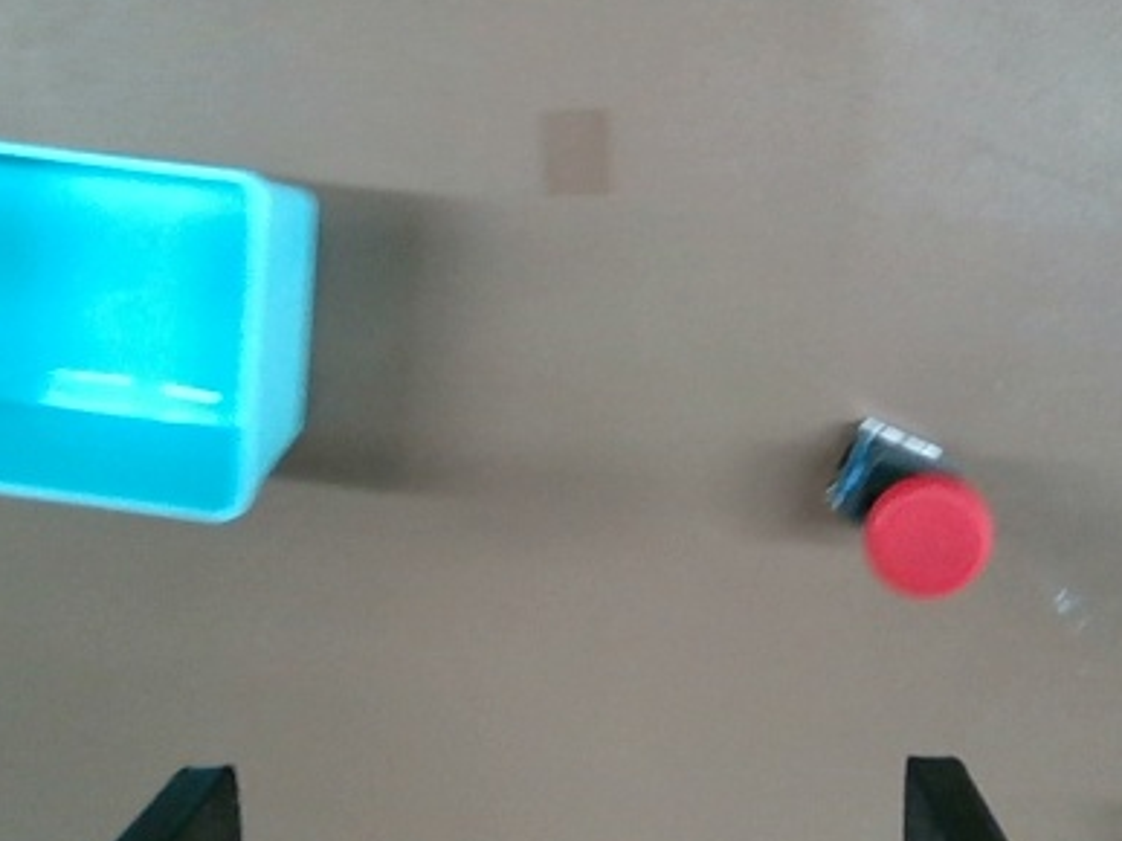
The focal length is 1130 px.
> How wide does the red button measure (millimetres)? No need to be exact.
39 millimetres
